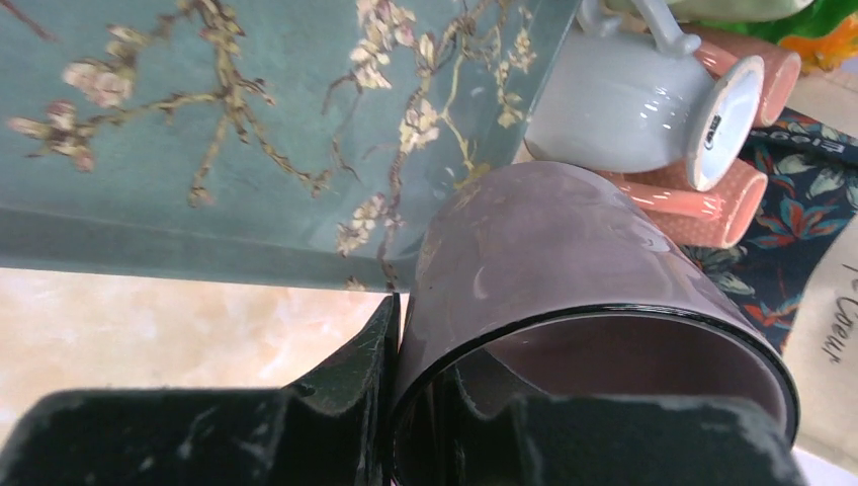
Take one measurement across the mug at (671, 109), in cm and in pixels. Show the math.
Real span ≈ 10.9 cm
Endpoints: (556, 60), (744, 140)
Apparent span = sqrt((744 - 556)^2 + (140 - 60)^2) = 204 px
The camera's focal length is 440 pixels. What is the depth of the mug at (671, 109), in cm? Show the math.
Distance from the camera = focal length * real span / apparent span = 440 * 10.9 / 204 = 23.5 cm
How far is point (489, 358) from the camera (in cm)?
9.2
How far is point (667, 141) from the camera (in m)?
0.210
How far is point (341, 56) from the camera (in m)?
0.165
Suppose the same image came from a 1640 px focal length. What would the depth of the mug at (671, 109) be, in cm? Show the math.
Distance from the camera = focal length * real span / apparent span = 1640 * 10.9 / 204 = 87.6 cm
